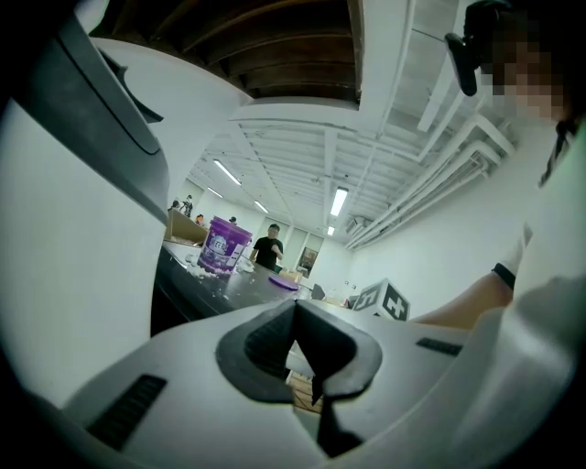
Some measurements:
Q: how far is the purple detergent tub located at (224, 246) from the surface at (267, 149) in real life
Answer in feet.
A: around 8.5 feet
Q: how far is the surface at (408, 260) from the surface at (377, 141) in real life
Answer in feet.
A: around 5.8 feet
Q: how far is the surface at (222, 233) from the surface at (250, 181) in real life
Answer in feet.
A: around 12.3 feet
